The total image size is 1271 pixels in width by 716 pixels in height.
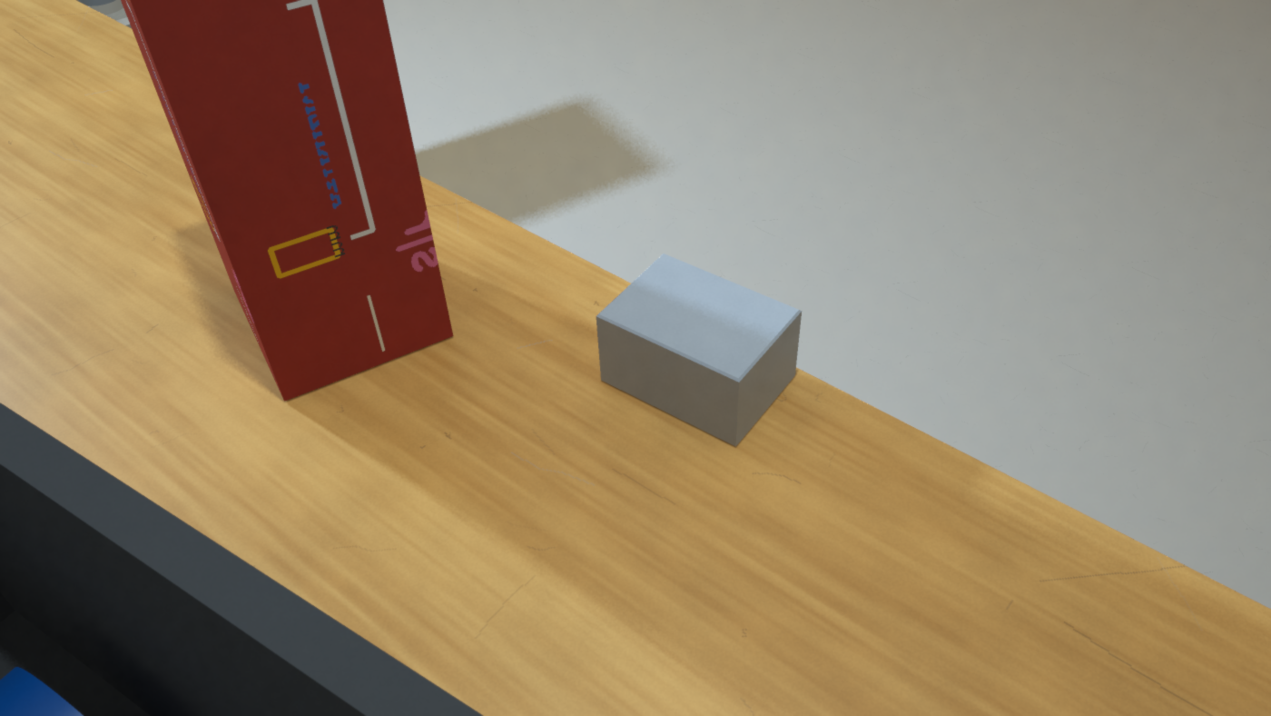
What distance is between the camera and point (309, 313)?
1.142ft

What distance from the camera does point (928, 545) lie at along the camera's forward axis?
314 mm

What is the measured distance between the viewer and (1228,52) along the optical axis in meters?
2.274

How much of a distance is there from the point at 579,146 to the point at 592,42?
0.425m

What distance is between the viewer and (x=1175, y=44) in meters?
2.303

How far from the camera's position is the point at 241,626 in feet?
0.538

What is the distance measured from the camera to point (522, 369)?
373 millimetres

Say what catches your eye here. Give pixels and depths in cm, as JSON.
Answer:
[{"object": "block", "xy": [698, 347], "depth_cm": 33.3}]

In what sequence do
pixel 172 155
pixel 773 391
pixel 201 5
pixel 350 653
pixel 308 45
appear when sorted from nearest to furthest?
1. pixel 350 653
2. pixel 201 5
3. pixel 308 45
4. pixel 773 391
5. pixel 172 155

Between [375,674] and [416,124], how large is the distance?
6.962 ft

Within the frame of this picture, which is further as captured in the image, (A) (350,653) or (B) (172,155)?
(B) (172,155)

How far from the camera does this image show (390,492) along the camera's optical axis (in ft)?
1.102

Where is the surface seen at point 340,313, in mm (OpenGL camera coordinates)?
(-99, 15, -354)

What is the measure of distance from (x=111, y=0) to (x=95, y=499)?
1.567 m

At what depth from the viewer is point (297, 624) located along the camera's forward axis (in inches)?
6.45

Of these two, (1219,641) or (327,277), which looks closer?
(1219,641)

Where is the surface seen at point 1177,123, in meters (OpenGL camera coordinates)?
(1.067, 0.462, -2.084)
